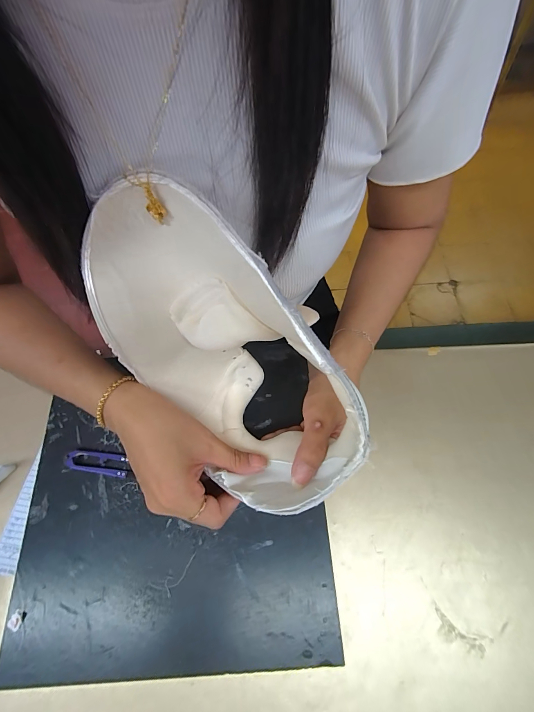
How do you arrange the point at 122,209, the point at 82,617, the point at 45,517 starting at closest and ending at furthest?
the point at 122,209
the point at 82,617
the point at 45,517

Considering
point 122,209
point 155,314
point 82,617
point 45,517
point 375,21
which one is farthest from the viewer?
point 45,517

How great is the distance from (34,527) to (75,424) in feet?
0.34

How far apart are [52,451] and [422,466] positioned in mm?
405

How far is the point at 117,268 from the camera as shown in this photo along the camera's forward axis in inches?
7.95

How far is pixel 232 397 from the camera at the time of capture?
0.29 meters

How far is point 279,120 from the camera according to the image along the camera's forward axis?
155 millimetres

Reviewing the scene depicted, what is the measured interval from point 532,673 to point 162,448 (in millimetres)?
376

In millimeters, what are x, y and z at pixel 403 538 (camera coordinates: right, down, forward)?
(138, 184, 305)

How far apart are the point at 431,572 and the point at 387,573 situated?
0.140 ft

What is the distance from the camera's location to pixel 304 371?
360mm

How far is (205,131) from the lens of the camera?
0.17m

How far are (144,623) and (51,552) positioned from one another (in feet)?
0.37

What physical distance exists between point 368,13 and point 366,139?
55 mm

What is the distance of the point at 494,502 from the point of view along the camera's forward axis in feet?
1.03

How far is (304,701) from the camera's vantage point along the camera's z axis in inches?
10.31

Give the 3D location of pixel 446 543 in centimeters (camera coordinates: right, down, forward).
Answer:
(17.9, 18.8, 30.2)

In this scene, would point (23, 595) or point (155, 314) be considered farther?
point (23, 595)

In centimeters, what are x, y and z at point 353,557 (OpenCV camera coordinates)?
(8.7, 20.2, 30.3)

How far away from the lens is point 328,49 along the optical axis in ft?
0.47

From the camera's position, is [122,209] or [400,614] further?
[400,614]

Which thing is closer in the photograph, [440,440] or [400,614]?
[400,614]

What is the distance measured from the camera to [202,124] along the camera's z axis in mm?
164
